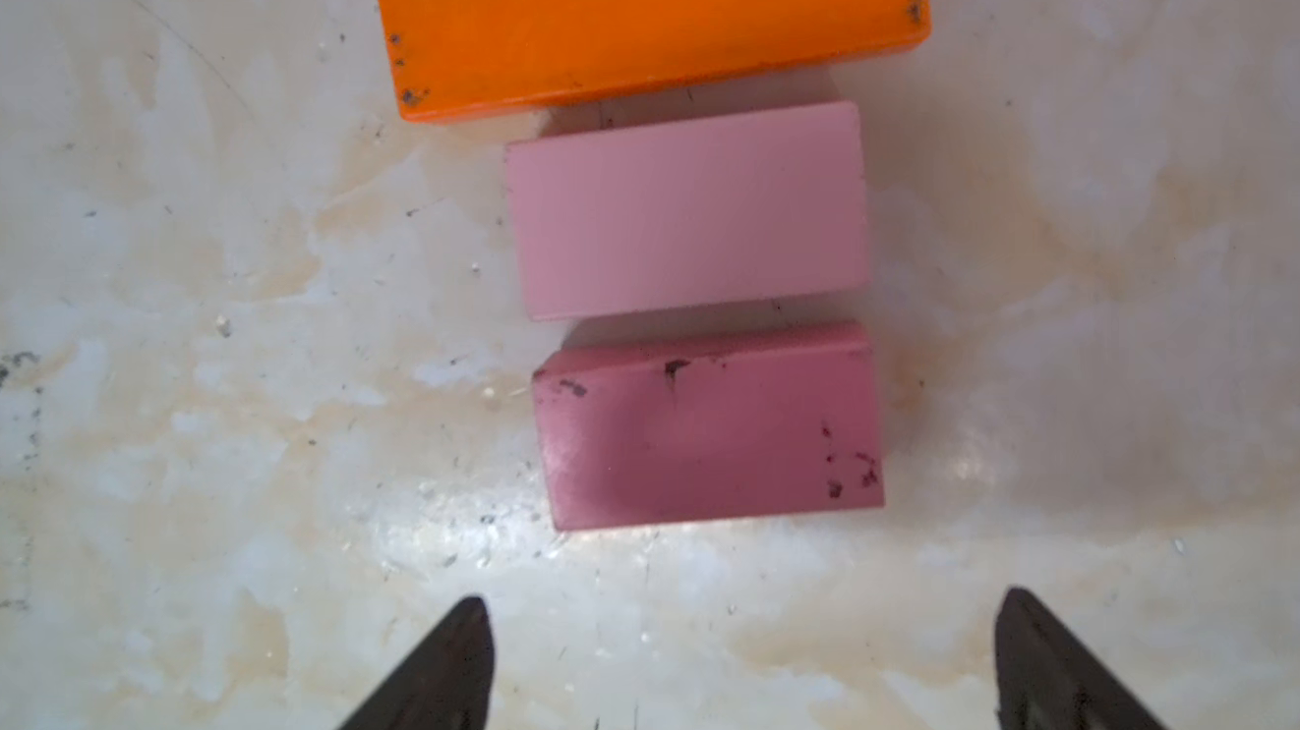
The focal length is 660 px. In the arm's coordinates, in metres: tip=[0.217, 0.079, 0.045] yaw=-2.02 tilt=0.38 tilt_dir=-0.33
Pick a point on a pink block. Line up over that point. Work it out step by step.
Pink block: at (689, 430)
Going straight down, the gripper lands at: (740, 518)
Error right in the picture ~ -0.009 m
Error up in the picture ~ 0.022 m
Picture right, in the arm's axes = (cos(yaw), sin(yaw)) = (cos(-2.02), sin(-2.02)) = (-0.434, -0.901)
Picture up, in the arm's axes = (-sin(yaw), cos(yaw)) = (0.901, -0.434)
Move = error right * picture right + error up * picture up = -0.009 * (-0.434, -0.901) + 0.022 * (0.901, -0.434) = (0.024, -0.001) m
Goal = tip + move = (0.217, 0.079) + (0.024, -0.001) = (0.241, 0.078) m
Distance to move = sqrt(0.024**2 + (-0.001)**2) = 0.024 m
Lined up before moving (within 0.02 m)? 0.024 >= 0.02, so no
